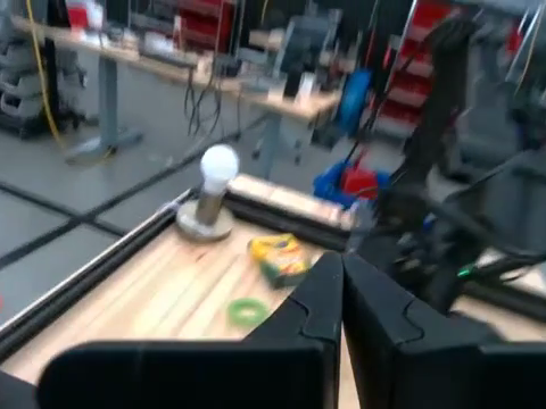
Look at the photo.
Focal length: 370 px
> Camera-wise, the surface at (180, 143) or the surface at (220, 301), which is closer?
The surface at (220, 301)
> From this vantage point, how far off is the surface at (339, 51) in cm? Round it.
403 cm
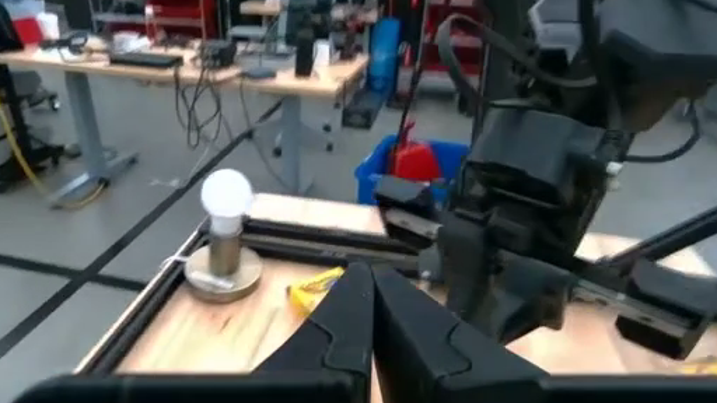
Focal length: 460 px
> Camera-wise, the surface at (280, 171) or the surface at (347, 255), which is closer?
The surface at (347, 255)
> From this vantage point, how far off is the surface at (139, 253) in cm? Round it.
200 cm
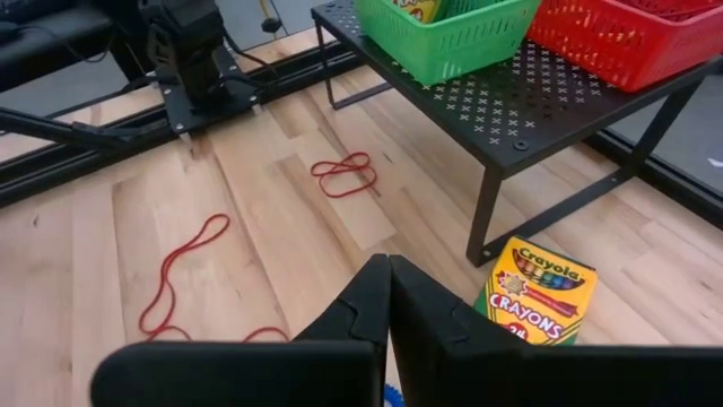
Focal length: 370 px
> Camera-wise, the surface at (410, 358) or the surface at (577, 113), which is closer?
The surface at (410, 358)
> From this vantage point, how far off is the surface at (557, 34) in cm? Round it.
29 cm
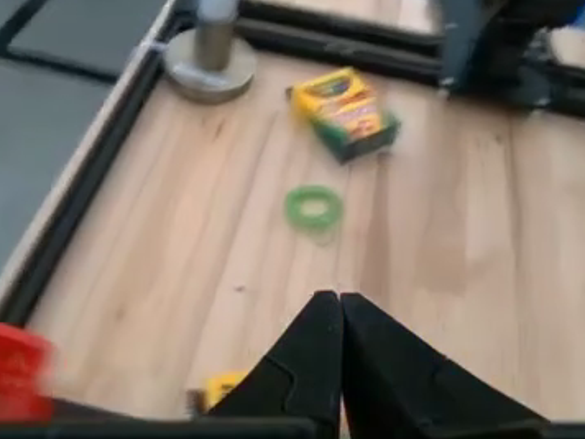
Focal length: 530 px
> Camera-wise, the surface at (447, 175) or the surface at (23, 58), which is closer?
The surface at (447, 175)
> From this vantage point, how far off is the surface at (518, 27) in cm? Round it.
55 cm
